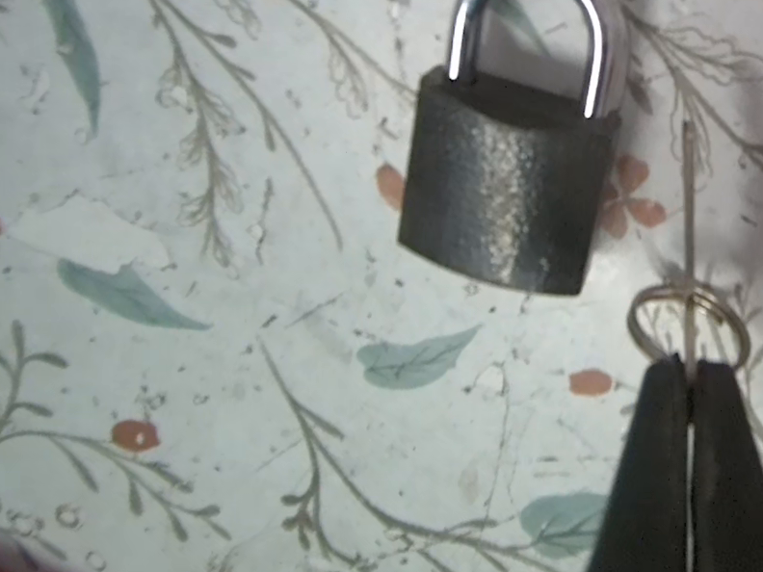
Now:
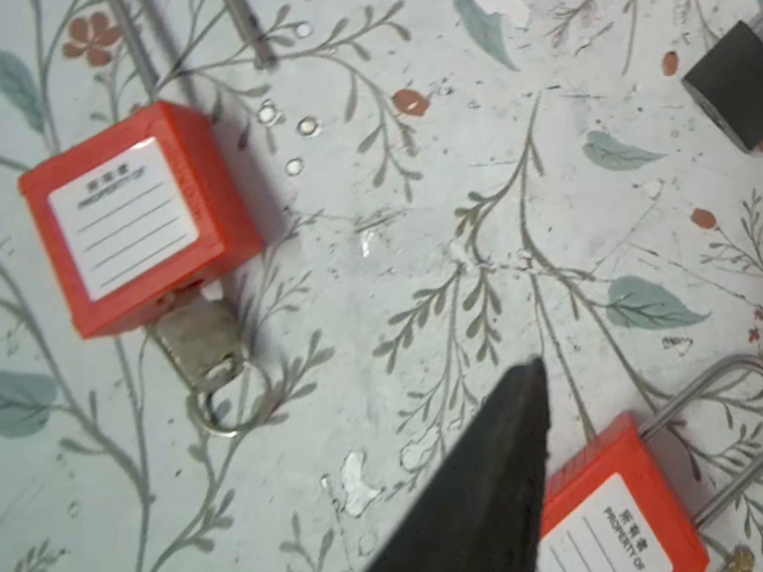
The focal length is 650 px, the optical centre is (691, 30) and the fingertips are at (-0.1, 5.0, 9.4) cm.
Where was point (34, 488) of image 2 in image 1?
out of view
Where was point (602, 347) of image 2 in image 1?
out of view
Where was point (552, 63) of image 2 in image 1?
[241, 288]
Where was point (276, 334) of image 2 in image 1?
out of view
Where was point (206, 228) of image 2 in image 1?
out of view
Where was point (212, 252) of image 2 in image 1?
out of view
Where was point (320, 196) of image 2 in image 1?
out of view
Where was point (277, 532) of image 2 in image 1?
out of view
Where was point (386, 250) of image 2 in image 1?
out of view
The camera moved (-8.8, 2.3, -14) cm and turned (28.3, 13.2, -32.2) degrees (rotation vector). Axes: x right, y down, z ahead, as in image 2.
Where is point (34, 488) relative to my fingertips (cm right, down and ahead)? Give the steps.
Match in image 1: out of view, so can't triangulate
Depth by eye ≈ 17.0 cm
Right of the camera ≈ -17.3 cm
Down from the camera ≈ 11.3 cm
Offset = (right, down, depth) - fingertips = (-17.3, 11.3, 17.0) - (-0.1, 5.0, 9.4) = (-17.2, 6.3, 7.6) cm
Between the fingers? no
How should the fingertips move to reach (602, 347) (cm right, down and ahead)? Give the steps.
Match in image 1: out of view, so can't triangulate
Depth by eye ≈ 19.7 cm
Right of the camera ≈ -2.7 cm
Down from the camera ≈ 9.0 cm
Offset = (right, down, depth) - fingertips = (-2.7, 9.0, 19.7) - (-0.1, 5.0, 9.4) = (-2.6, 4.0, 10.3) cm
Between the fingers? no
